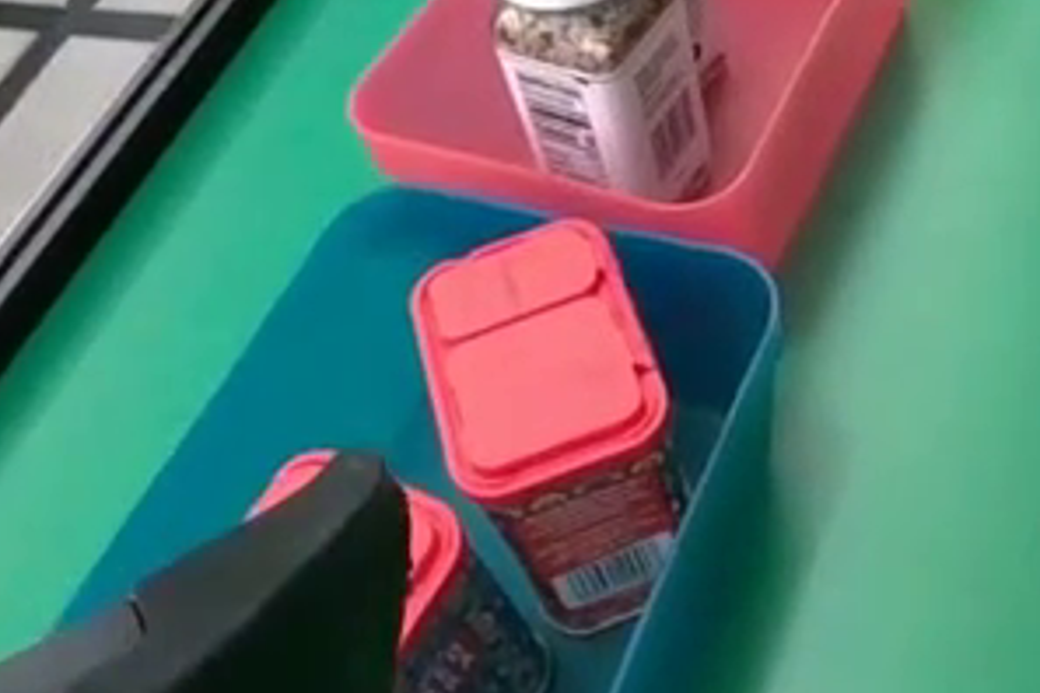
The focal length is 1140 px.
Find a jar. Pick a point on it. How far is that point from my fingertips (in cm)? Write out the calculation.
Where the fingertips would meet: pixel (740, 513), depth ≈ 11.0 cm
Jar: pixel (590, 33), depth ≈ 30.9 cm
Forward = object depth - fingertip depth = 30.9 - 11.0 = 19.9 cm
Right of the fingertips ≈ -2.2 cm
Down from the fingertips ≈ -9.6 cm
Total distance = √(forward² + right² + down²) = √(19.9² + (-2.2)² + (-9.6)²) = 22.2 cm
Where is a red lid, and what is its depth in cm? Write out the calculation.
Location: (548, 393)
Opposite edges: (431, 396), (639, 322)
Span in the image = √((639 - 431)² + (396 - 322)²) = 221 px
Physical span ≈ 5.0 cm
Distance = focal length · physical span / span in the image = 1140 · 5.0 / 221 = 25.8 cm
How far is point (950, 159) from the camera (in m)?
0.385
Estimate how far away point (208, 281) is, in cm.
42.2
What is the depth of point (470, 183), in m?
0.330
